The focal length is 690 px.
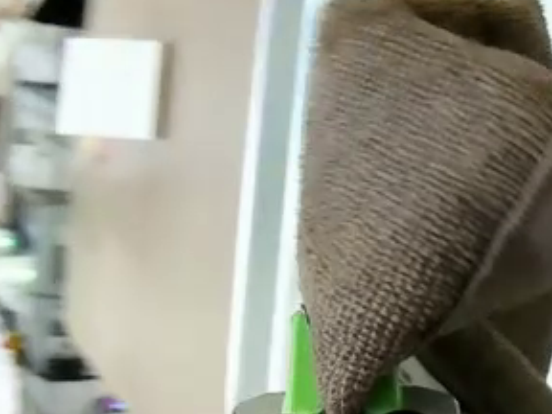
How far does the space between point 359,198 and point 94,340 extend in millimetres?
926

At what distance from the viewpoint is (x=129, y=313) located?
2.653ft

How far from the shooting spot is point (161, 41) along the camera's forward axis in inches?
29.67

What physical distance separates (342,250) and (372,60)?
3.2 cm

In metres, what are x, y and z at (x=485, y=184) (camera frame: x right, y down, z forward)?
(0.031, -0.003, 0.102)

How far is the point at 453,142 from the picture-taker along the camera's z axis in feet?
0.340

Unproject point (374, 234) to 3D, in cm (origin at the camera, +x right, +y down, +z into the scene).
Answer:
(1.5, 0.4, 10.8)

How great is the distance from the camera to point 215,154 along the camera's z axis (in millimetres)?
599

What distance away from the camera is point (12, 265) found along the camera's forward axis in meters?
2.359

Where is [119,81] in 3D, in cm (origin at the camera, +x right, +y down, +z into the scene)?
(-16.9, -13.3, 73.5)

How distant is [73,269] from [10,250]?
152.3cm

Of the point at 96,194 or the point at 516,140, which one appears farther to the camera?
the point at 96,194

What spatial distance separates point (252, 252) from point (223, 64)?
0.651ft

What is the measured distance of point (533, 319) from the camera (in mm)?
145

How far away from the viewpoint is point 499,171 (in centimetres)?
10.1

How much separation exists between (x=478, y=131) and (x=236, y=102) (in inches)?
18.63

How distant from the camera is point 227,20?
0.592 metres

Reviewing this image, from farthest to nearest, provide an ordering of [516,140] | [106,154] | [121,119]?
[106,154] → [121,119] → [516,140]

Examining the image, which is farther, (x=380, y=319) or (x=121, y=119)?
(x=121, y=119)

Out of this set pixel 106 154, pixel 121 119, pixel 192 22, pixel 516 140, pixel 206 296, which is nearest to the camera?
pixel 516 140

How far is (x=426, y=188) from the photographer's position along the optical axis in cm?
10.5

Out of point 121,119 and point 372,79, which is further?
point 121,119

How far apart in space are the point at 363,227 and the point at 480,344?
4.1 centimetres
